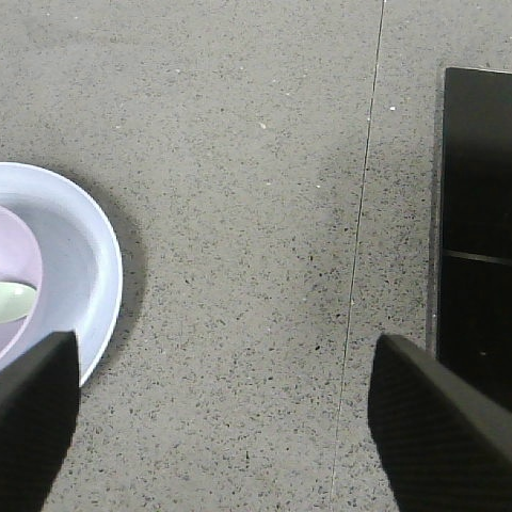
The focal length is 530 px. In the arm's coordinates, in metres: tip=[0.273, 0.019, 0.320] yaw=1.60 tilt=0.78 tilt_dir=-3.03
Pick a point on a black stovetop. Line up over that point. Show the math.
Black stovetop: pixel (501, 224)
Going straight down, the gripper lands at: (251, 435)
Error right in the image ≈ 0.193 m
Error up in the image ≈ 0.153 m
Image right, in the arm's axes = (cos(yaw), sin(yaw)) = (cos(1.60), sin(1.60)) = (-0.029, 1.000)
Image up, in the arm's axes = (-sin(yaw), cos(yaw)) = (-1.000, -0.029)
Move = error right · image right + error up · image up = 0.193 · (-0.029, 1.000) + 0.153 · (-1.000, -0.029) = (-0.159, 0.189) m
Goal = tip + move = (0.273, 0.019) + (-0.159, 0.189) = (0.114, 0.208) m
Distance to move = √((-0.159)² + 0.189²) = 0.247 m
Lined up to begin with (within 0.02 m)? 0.247 ≥ 0.02, so no
